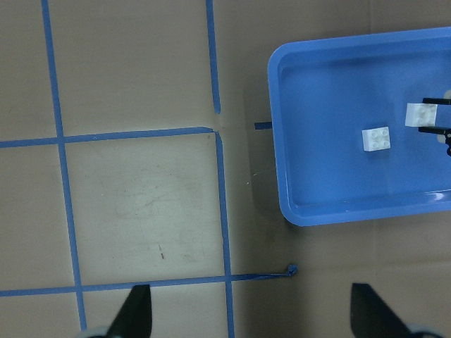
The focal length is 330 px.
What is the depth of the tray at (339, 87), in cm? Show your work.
True size ≈ 26.5 cm
Edge pixels: (357, 36), (374, 217)
Size in pixels = sqrt((374 - 357)^2 + (217 - 36)^2) = 182 px
Depth = focal length * true size / size in pixels = 330 * 26.5 / 182 = 48.0 cm
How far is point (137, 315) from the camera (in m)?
0.123
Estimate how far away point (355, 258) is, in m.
0.525
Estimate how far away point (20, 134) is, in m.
0.497
